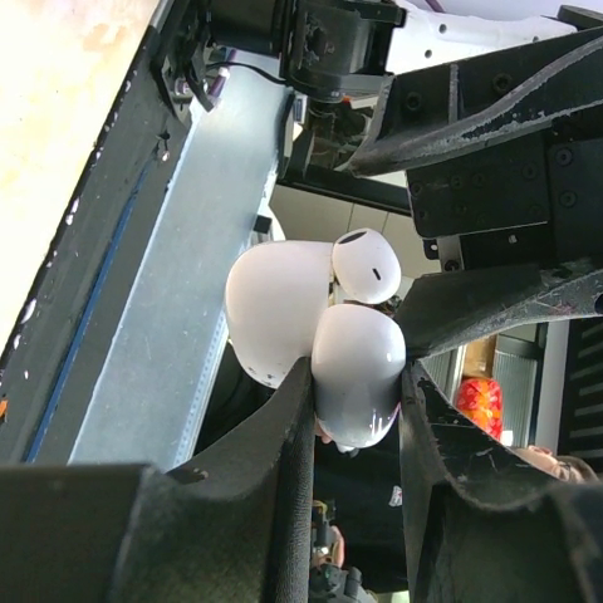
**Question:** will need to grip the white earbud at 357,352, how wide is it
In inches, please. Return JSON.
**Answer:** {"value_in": 0.8}

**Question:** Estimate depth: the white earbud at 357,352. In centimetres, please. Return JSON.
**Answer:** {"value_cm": 12.3}

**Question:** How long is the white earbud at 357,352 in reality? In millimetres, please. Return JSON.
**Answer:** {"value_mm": 35}

